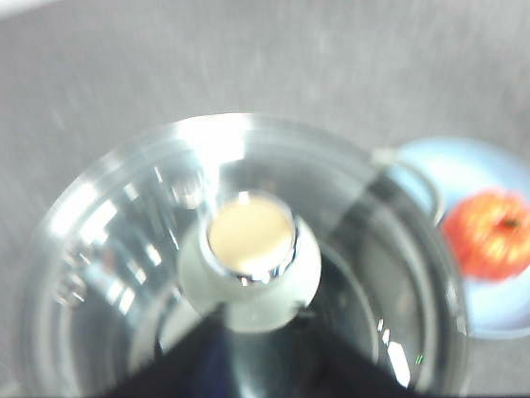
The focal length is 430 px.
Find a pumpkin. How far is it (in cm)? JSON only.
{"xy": [495, 233], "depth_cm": 35.4}
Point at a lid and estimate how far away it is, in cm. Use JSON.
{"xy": [259, 218], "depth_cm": 19.2}
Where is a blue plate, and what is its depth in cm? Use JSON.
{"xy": [518, 306], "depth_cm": 37.9}
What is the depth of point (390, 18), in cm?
58.4
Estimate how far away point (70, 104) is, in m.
0.489
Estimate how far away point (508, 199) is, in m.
0.368
